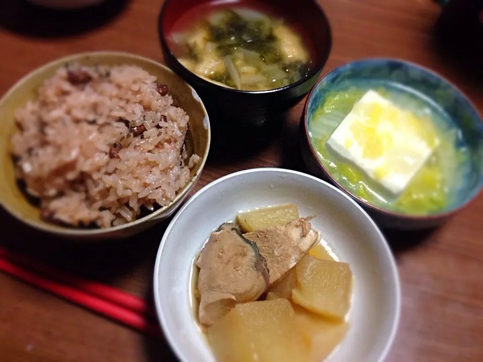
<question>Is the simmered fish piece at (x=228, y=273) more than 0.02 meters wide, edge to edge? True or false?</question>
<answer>true</answer>
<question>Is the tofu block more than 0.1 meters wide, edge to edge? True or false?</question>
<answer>false</answer>
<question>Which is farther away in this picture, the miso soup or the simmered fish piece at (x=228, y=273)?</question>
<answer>the miso soup</answer>
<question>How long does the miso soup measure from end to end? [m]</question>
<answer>around 0.094 meters</answer>
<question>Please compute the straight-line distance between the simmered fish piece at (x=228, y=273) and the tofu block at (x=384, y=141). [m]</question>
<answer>around 0.138 meters</answer>
